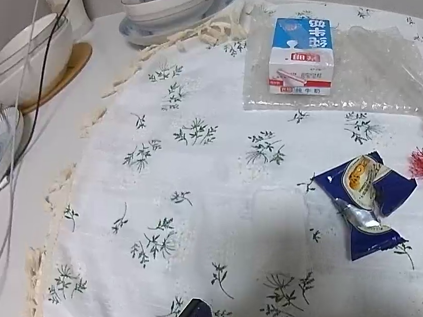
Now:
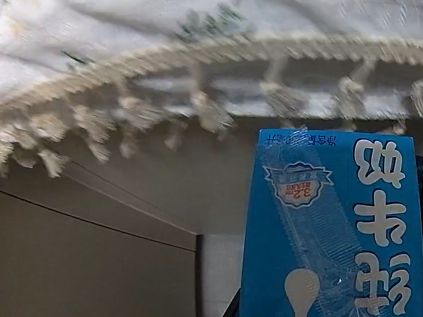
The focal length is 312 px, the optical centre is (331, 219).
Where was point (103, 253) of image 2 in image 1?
out of view
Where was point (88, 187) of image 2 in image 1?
out of view
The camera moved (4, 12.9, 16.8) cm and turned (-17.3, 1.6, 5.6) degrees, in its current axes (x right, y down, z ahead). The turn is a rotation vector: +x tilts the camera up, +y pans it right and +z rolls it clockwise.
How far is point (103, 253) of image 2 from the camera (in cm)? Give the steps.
Match in image 1: out of view, so can't triangulate
Estimated depth ≈ 34.5 cm
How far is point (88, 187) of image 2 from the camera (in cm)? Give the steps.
Match in image 1: out of view, so can't triangulate
Estimated depth ≈ 31.0 cm
